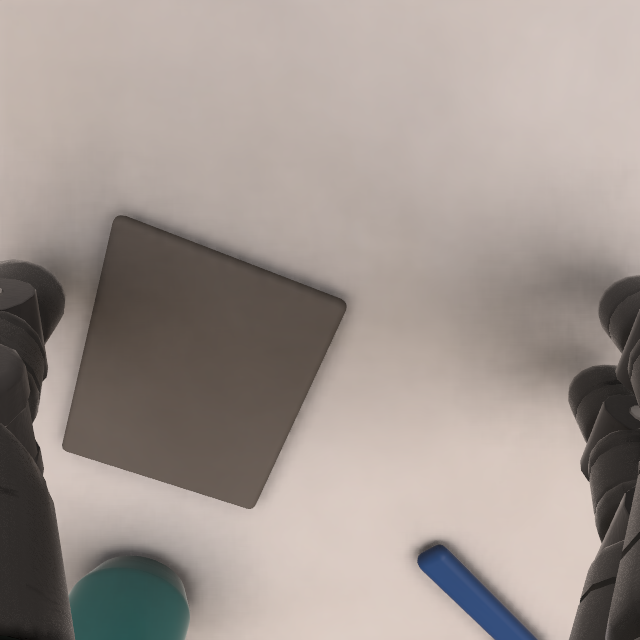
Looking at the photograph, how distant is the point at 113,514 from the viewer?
214 mm

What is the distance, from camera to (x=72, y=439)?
0.191 metres

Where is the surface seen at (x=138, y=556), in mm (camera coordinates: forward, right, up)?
(223, -81, -106)

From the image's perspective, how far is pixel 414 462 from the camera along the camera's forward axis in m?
0.198

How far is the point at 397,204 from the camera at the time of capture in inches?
6.16

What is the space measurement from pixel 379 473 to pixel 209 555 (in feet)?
0.289

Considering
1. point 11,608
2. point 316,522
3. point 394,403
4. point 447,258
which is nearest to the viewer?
point 11,608

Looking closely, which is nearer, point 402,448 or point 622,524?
point 622,524

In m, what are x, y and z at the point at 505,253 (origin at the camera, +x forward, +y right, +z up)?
(0.162, 0.060, 0.022)

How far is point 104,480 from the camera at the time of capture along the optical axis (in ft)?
0.678

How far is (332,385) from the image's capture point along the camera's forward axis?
185 millimetres

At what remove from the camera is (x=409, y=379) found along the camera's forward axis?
0.183m

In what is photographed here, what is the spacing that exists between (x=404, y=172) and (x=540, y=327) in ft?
0.237

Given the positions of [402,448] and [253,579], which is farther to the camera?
[253,579]

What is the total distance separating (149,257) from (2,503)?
0.341 feet

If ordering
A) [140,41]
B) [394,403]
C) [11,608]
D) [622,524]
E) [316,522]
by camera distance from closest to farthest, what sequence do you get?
[11,608]
[622,524]
[140,41]
[394,403]
[316,522]

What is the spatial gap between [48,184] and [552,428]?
196 mm

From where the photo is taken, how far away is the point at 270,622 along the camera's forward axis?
241 millimetres

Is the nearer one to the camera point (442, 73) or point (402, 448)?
point (442, 73)

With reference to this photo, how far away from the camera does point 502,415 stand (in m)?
0.188

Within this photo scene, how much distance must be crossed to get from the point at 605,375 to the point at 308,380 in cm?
9.5

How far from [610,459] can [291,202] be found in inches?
4.41

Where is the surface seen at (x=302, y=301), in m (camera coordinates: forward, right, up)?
(0.164, -0.006, 0.006)
